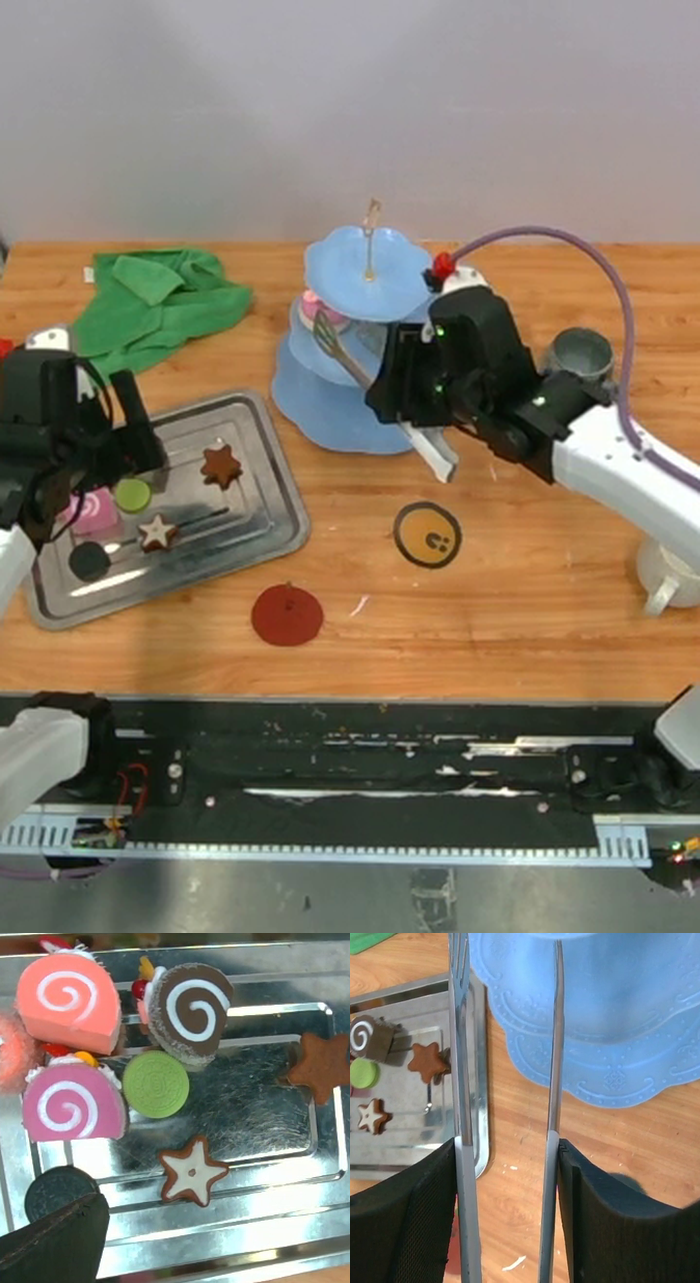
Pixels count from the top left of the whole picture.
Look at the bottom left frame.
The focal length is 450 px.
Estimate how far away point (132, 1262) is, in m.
0.317
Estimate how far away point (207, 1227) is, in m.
0.326
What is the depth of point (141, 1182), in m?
0.314
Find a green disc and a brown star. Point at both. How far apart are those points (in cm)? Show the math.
Green disc: pixel (155, 1084), depth ≈ 30.1 cm
Brown star: pixel (319, 1067), depth ≈ 31.4 cm
Offset across the image ≈ 11.3 cm
Depth offset = 31.4 - 30.1 = 1.3 cm
Straight-line distance = sqrt(offset across the image^2 + depth offset^2) = sqrt(11.3^2 + 1.3^2) = 11.4 cm
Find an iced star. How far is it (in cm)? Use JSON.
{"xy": [192, 1171], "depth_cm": 30.9}
